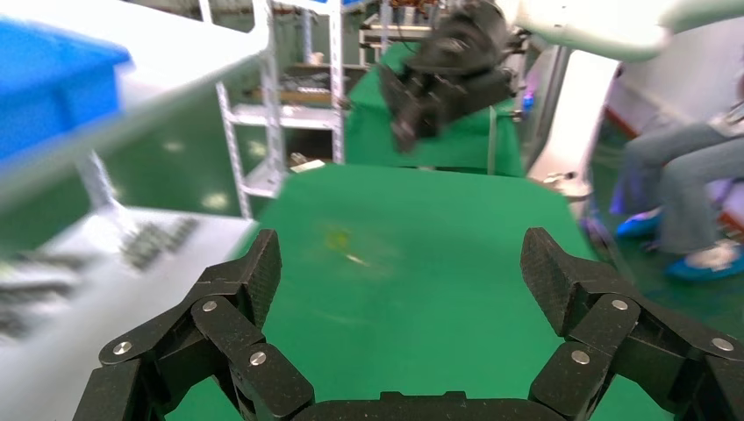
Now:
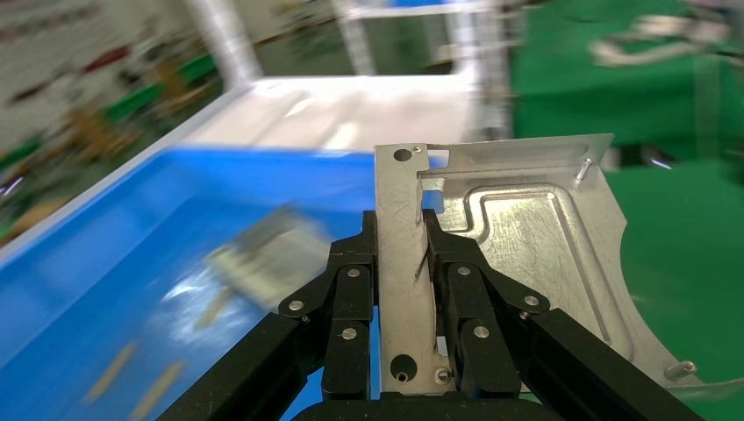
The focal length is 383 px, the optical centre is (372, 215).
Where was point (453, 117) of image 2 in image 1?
[217, 60]
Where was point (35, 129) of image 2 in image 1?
out of view
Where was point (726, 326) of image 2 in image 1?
[409, 282]
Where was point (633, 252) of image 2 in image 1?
[372, 225]
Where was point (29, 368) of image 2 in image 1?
out of view
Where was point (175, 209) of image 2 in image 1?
out of view
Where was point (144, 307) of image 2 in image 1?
out of view
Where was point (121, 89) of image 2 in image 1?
out of view
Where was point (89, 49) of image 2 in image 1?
out of view
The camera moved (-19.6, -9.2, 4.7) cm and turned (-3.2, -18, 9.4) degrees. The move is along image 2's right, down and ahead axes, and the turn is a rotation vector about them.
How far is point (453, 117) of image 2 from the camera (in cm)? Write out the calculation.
Match in image 1: (217, 60)
Lens distortion: small
Corrected for the turn = (217, 60) rotated by (3.2, 18, -9.4) degrees = (320, 65)
Shift in x = 320 − 453 = -133 px
Pixels from centre = 320 − 372 = -52 px
Depth = (focal length × move right − pixels from centre × move ahead) / shift = (383 × (-19.6) − (-52) × 4.7) / (-133) = (-7506.8 − (-244.4)) / (-133) = -7262.4 / (-133) = 54.6 cm
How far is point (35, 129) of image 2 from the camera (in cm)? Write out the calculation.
Match in image 1: out of view, so can't triangulate
Depth by eye ≈ 333.7 cm
